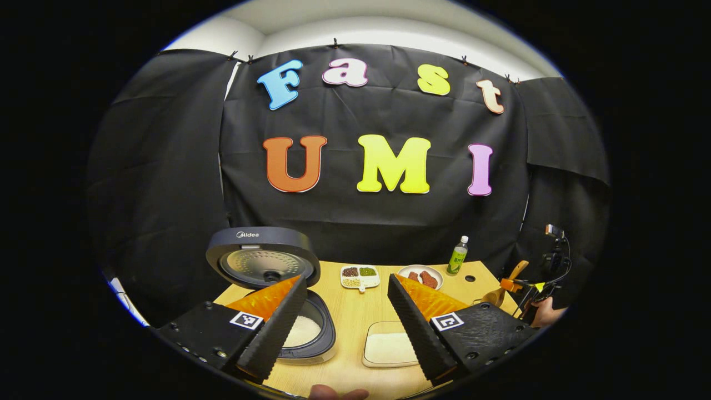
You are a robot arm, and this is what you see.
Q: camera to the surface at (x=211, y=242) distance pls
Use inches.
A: 8.4
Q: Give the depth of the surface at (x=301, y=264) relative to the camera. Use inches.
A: 12.5
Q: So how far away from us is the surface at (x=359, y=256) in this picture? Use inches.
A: 33.3
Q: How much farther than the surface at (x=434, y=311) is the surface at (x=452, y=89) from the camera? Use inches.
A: 21.0
